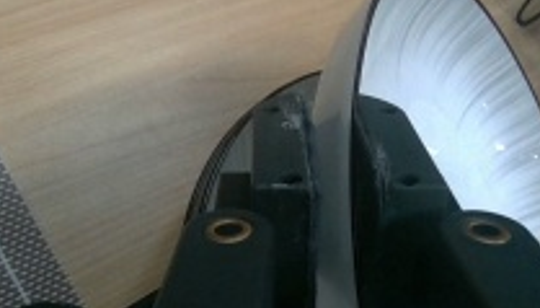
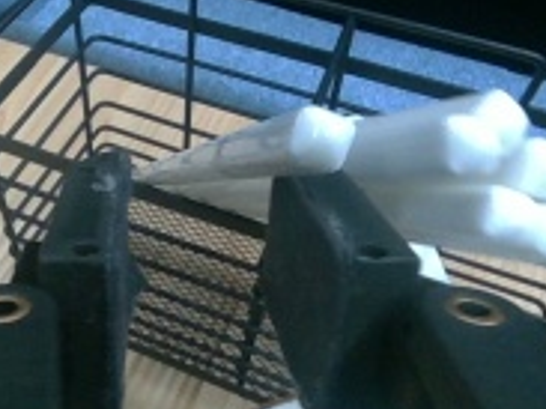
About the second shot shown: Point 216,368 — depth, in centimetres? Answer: 26.1 centimeters
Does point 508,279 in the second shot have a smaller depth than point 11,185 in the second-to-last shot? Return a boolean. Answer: false
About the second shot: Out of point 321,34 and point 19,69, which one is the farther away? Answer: point 321,34
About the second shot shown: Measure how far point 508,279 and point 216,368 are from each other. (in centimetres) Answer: 15.0 centimeters
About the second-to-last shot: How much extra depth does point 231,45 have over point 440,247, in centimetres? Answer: 16.5 centimeters
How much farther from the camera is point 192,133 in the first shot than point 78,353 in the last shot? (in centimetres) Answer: 13.3 centimeters
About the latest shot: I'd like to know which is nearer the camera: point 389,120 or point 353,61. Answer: point 389,120
